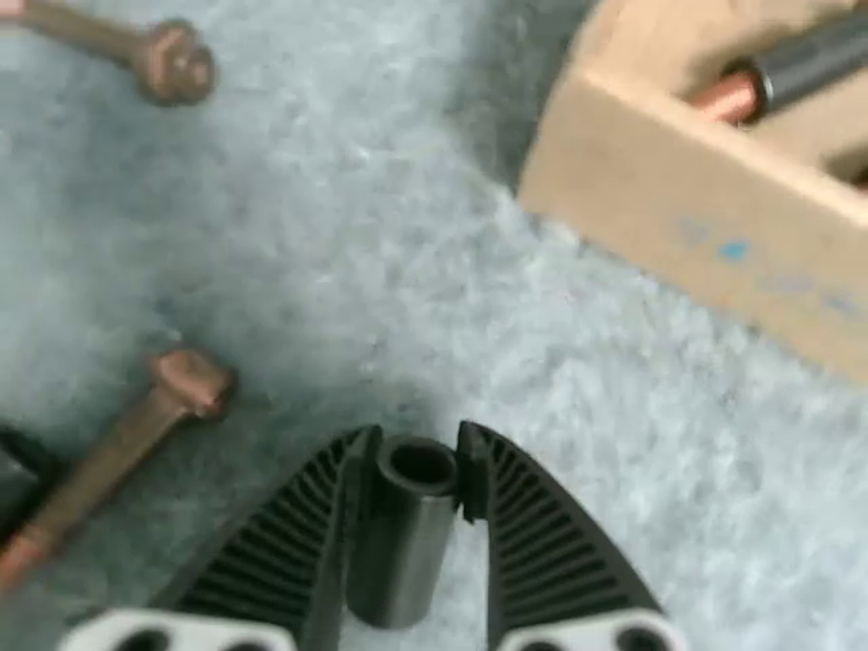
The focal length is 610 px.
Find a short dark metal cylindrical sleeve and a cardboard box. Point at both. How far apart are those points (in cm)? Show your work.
Short dark metal cylindrical sleeve: pixel (396, 562), depth ≈ 11.2 cm
Cardboard box: pixel (742, 216), depth ≈ 11.3 cm
Gap in the image plane ≈ 9.0 cm
Depth gap = 11.3 − 11.2 = 0.1 cm
Total distance = √(gap in the image plane² + depth gap²) = √(9.0² + 0.1²) = 9.0 cm
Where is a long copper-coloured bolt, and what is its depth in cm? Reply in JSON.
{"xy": [191, 387], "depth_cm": 12.0}
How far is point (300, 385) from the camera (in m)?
0.14
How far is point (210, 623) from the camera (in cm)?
7.1
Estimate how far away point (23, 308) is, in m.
0.14
